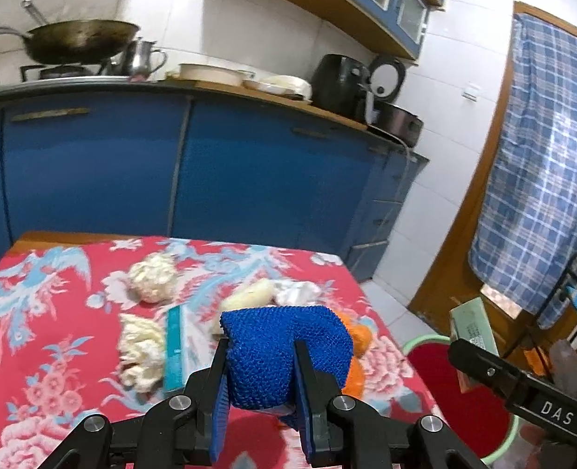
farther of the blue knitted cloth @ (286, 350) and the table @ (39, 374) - the table
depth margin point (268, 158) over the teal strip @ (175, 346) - 0.54 m
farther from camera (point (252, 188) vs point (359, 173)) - point (359, 173)
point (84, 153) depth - 0.43 m
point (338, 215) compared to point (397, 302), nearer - point (338, 215)
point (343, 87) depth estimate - 1.04 m
